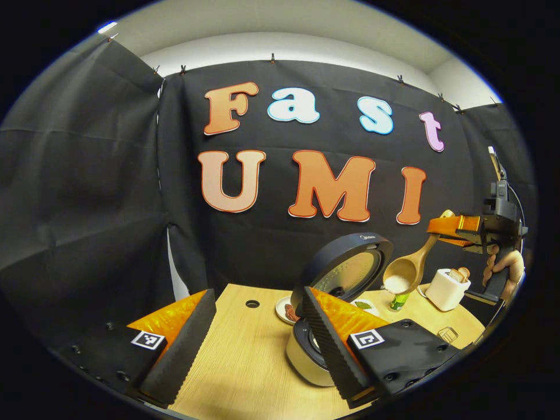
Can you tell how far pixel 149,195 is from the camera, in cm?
73 cm

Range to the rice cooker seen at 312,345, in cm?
27 cm

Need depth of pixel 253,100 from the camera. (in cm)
73 cm

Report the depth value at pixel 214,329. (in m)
0.46 m

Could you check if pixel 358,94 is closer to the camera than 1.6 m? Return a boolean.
True

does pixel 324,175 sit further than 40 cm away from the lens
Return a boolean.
True

